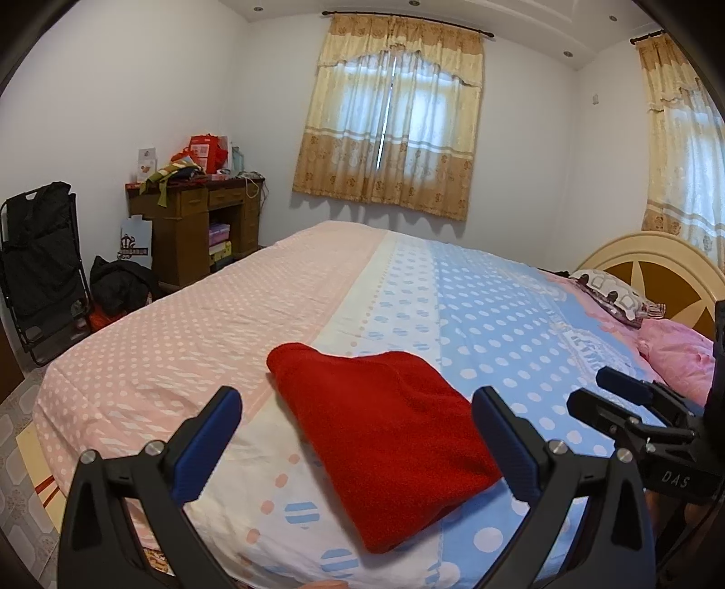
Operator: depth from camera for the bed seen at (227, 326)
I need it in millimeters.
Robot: 420 mm
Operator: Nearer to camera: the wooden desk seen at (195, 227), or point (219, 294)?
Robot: point (219, 294)
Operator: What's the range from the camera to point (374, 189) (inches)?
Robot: 84 in
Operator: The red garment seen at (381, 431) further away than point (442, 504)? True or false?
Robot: true
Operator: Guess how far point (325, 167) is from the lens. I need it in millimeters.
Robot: 2149 mm
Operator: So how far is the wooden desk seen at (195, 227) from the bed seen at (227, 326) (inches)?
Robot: 59 in
